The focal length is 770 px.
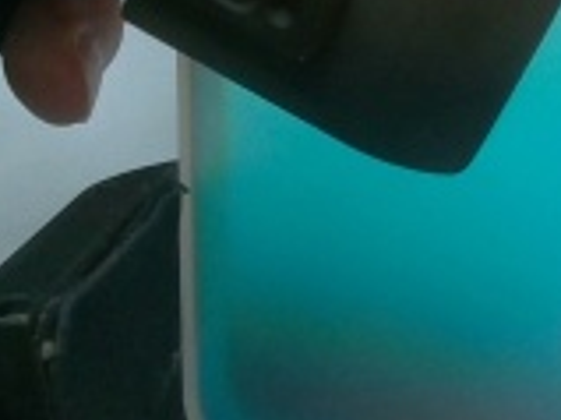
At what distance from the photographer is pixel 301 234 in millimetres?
81

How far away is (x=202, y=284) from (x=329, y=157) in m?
0.019

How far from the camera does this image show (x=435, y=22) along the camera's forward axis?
0.068 metres

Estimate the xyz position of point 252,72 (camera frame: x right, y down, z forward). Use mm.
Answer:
(-2, -14, 76)

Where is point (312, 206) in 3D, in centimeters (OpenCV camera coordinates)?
(0.4, 0.0, 8.0)

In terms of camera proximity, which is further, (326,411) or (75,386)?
(326,411)

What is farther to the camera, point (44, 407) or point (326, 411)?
point (326, 411)

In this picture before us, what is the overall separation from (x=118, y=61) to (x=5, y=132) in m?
0.058

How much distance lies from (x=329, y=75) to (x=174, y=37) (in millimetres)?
16

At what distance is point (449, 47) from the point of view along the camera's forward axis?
6.8 centimetres

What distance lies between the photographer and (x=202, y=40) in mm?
76

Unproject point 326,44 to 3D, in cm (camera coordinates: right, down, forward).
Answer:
(0.5, -1.6, 7.2)

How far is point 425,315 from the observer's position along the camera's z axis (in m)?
0.081

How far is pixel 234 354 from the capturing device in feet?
0.281

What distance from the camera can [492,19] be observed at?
0.067 metres

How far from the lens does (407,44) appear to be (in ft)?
0.228

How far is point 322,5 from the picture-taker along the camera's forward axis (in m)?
0.069

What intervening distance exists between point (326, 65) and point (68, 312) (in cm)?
3.2
